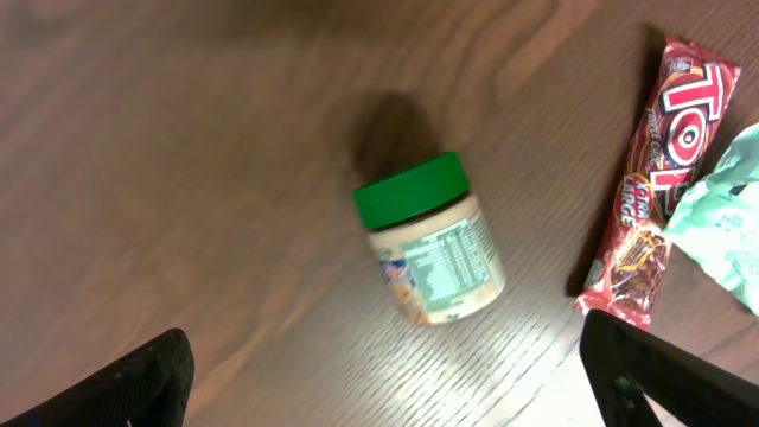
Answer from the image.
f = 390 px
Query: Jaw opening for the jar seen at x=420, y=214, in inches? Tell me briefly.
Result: The jar seen at x=420, y=214 is roughly 2.3 in across.
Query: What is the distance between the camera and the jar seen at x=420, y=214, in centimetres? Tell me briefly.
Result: The jar seen at x=420, y=214 appears at a camera distance of 19.5 cm.
